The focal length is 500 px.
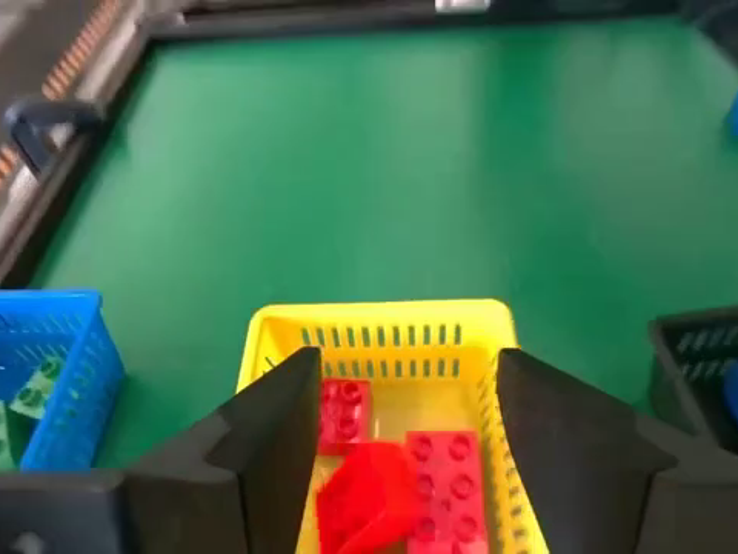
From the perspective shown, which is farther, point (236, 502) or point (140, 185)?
point (140, 185)

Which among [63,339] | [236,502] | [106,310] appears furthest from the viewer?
[106,310]

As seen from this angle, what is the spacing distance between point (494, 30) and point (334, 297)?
1.039ft

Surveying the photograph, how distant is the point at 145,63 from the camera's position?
18.66 inches

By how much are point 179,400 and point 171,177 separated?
18.5 cm

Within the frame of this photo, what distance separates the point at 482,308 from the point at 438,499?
0.263ft

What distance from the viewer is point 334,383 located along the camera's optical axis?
0.775 ft

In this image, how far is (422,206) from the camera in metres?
0.33

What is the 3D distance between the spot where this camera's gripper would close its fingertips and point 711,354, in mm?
180

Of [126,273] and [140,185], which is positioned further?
[140,185]

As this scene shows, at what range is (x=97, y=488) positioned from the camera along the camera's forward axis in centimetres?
3.4

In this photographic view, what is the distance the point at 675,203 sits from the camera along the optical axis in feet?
1.03

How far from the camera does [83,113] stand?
397mm

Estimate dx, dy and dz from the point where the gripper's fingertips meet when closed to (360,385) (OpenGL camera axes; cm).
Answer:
(-1.3, -3.1, -12.4)

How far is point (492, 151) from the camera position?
1.176 feet

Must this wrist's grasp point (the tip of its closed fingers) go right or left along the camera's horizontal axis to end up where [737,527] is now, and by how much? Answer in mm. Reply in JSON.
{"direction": "right", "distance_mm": 25}

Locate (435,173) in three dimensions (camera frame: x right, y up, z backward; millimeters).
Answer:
(47, 73, -350)

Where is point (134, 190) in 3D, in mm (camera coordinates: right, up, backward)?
(-175, 65, -369)

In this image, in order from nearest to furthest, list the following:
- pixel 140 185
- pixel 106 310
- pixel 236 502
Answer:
pixel 236 502
pixel 106 310
pixel 140 185

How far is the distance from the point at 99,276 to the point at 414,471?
239 mm

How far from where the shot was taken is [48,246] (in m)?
0.34

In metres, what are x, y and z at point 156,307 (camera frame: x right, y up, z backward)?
(-0.130, -0.018, -0.301)

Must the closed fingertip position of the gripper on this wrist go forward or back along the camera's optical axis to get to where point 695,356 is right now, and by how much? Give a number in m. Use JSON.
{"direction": "forward", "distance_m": 0.109}

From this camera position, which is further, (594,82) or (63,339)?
(594,82)

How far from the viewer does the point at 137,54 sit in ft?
1.53

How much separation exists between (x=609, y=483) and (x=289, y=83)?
1.406 ft

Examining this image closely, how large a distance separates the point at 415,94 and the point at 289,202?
0.486ft
